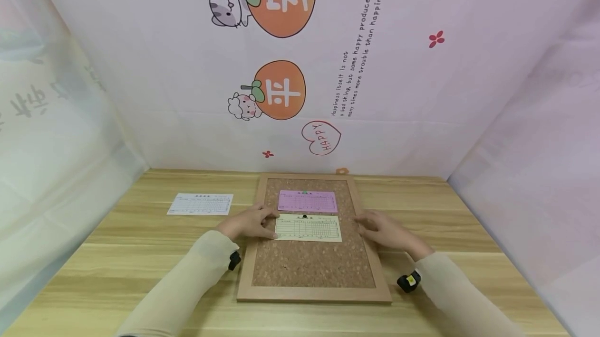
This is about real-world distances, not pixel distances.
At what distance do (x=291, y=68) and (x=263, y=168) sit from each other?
36.8 centimetres

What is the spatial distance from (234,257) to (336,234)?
0.25m

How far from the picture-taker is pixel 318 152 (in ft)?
2.25

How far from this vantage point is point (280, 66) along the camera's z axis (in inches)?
19.44

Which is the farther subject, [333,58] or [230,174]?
[230,174]

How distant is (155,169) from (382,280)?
0.75 metres

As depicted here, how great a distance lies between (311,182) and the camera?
71.1cm

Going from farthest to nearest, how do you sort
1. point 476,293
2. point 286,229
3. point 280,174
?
1. point 280,174
2. point 286,229
3. point 476,293

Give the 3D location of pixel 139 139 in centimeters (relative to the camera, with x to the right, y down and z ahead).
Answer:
(-46.3, -9.2, 63.9)

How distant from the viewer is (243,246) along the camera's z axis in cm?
51.8

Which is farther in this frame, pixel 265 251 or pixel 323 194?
pixel 323 194

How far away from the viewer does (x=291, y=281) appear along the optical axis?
461 mm

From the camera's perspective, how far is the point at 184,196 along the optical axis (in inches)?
25.63

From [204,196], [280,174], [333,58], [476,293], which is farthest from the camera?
[280,174]

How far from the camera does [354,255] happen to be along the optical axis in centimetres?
51.7

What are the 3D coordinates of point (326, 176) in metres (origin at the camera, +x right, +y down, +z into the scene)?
(0.086, 0.030, 0.741)

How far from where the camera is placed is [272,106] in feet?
1.86

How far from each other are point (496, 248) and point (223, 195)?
2.389 feet

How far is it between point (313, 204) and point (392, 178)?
0.31 meters

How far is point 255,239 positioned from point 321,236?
0.16 m

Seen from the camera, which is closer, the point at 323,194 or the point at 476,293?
the point at 476,293

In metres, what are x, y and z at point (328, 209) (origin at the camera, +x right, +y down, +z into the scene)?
(0.076, 0.126, 0.620)

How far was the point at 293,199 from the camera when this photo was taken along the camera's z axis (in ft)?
2.11
